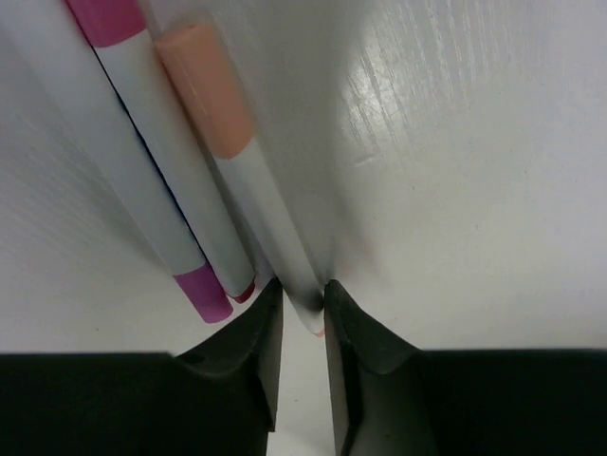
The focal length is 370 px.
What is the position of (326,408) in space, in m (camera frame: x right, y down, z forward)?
(0.010, 0.108, 0.228)

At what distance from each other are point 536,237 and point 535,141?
4.5cm

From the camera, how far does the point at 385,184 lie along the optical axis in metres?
0.12

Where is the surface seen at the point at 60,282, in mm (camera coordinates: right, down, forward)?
(-93, 19, 137)

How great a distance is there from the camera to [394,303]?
16.1 centimetres

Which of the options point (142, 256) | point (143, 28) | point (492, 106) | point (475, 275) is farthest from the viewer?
point (475, 275)

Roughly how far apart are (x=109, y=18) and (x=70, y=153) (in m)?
0.04

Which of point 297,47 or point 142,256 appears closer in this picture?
point 297,47

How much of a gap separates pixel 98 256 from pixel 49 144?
4.4cm

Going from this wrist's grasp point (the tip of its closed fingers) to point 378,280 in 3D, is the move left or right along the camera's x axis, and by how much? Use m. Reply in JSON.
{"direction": "right", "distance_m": 0.030}

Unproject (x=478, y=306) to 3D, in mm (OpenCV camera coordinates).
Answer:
(76, 33, 168)

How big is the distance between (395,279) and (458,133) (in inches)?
2.53

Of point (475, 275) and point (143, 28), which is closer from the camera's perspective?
point (143, 28)

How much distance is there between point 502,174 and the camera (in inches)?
4.70

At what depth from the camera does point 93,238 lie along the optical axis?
0.12m

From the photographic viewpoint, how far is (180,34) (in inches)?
3.25

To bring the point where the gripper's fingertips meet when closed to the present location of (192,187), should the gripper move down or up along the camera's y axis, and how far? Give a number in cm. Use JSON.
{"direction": "up", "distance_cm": 3.5}

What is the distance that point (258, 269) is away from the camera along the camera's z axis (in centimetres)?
13.8

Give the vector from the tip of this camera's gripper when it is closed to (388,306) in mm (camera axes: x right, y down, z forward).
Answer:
(37, 10, 13)

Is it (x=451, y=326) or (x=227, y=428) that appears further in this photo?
(x=451, y=326)

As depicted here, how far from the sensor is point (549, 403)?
31 mm

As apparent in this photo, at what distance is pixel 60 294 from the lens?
14.2 cm

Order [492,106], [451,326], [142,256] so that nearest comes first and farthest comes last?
[492,106] → [142,256] → [451,326]

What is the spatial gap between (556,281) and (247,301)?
132 millimetres

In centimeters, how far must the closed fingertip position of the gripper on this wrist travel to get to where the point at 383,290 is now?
3.4

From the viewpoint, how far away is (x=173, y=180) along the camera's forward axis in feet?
0.34

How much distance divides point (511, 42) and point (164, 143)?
92 mm
